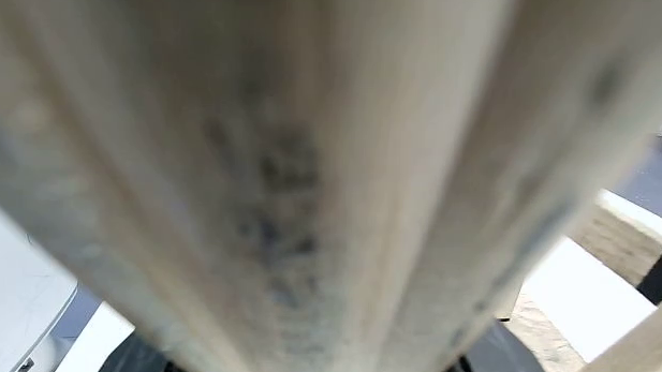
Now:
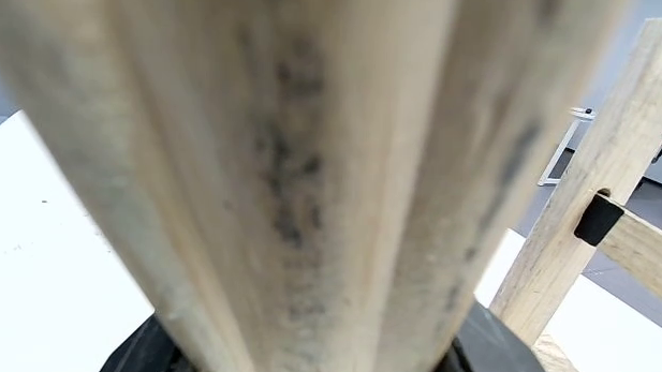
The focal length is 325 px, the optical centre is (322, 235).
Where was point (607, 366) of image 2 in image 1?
out of view
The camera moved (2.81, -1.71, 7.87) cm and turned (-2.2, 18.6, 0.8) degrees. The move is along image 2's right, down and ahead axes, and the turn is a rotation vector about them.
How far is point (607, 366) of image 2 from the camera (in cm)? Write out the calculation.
Match in image 1: out of view, so can't triangulate
Estimated depth ≈ 26.7 cm
